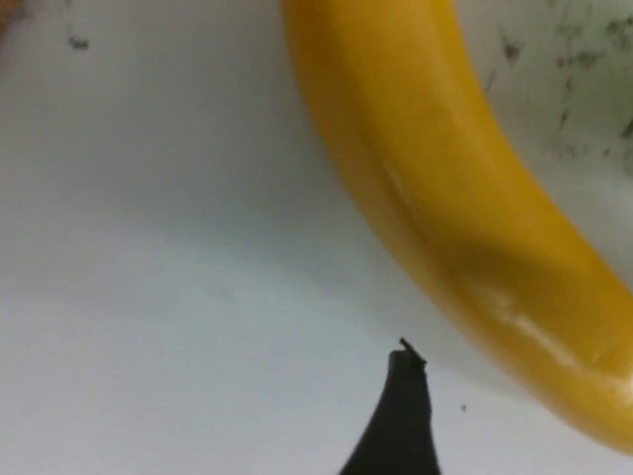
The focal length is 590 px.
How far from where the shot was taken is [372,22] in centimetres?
11.0

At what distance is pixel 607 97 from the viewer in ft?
0.51

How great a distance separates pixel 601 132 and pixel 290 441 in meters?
0.12

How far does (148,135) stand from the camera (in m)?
0.15

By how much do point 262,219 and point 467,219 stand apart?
55 mm

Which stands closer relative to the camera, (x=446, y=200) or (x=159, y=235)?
(x=446, y=200)

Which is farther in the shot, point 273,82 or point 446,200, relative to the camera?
point 273,82

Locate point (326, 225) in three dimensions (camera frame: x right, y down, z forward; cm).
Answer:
(0.2, -0.3, 15.3)

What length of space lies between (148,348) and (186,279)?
20mm

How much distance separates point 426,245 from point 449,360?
0.168 ft

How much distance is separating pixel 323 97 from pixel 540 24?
0.218 ft

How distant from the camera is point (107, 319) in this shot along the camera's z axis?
0.496ft

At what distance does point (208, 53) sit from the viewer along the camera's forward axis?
0.15m

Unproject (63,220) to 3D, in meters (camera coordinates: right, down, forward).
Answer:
(-0.060, -0.004, 0.148)

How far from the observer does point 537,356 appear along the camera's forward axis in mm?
122

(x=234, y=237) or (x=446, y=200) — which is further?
(x=234, y=237)

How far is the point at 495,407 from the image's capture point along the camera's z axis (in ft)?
0.53

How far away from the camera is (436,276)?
0.413 feet

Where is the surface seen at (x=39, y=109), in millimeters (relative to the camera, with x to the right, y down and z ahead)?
(-64, -30, 144)

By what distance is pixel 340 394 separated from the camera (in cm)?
15.8

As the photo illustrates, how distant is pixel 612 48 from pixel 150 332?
0.14 meters
